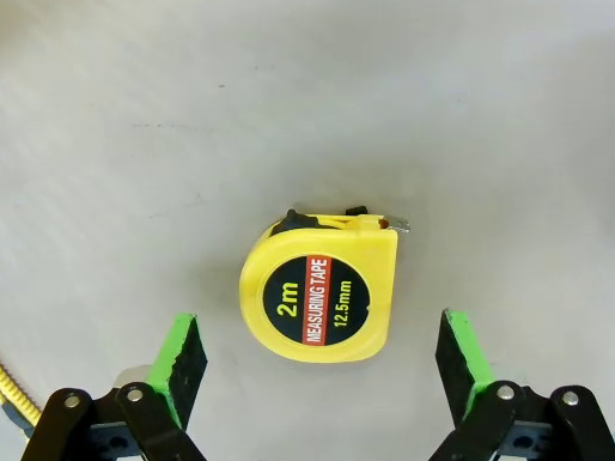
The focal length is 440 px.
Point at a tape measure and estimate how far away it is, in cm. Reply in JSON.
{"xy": [317, 295], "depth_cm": 15.4}
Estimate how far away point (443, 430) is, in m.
0.206
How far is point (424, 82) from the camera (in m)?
0.153
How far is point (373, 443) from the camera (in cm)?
20.9
